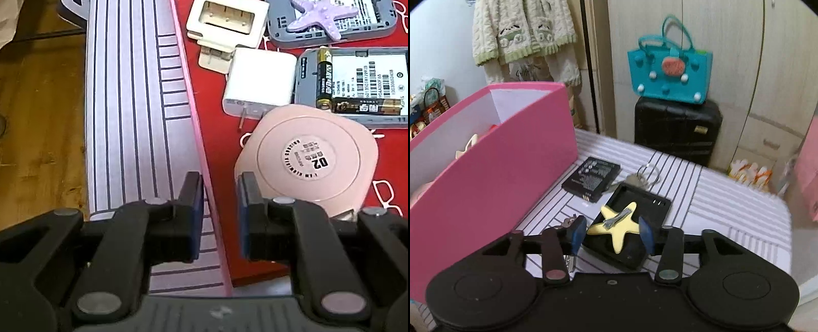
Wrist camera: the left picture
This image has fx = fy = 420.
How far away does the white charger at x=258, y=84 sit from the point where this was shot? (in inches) ~10.1 inches
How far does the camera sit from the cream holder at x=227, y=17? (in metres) ~0.275 metres
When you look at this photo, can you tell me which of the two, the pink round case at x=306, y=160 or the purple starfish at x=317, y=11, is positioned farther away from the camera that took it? the purple starfish
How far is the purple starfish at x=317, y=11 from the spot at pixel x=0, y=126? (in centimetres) ~104.0 centimetres
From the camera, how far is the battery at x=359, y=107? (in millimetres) ~247 millimetres
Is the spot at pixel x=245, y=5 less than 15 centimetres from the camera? no
